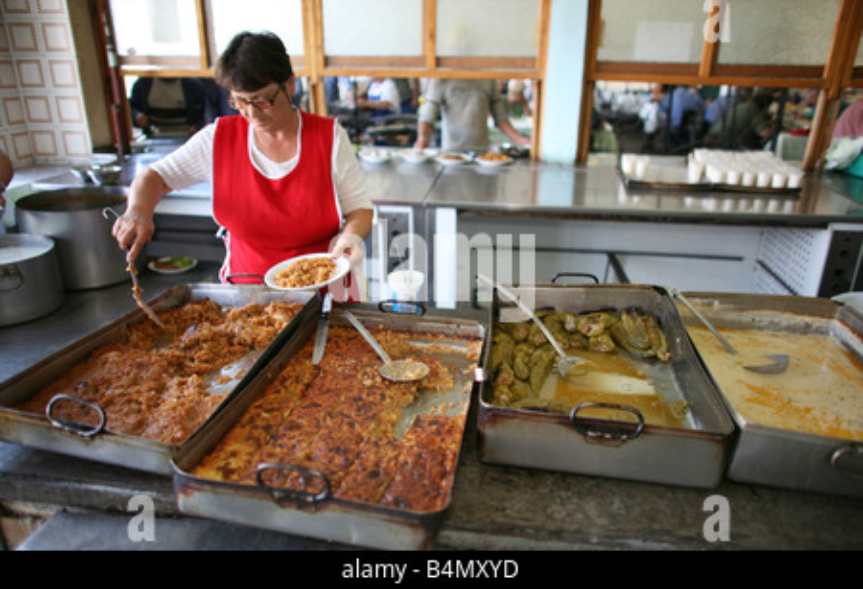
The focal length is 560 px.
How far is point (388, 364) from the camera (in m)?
1.469
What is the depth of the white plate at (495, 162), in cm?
387.3
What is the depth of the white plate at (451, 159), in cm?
403.1
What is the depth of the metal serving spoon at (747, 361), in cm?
148.0
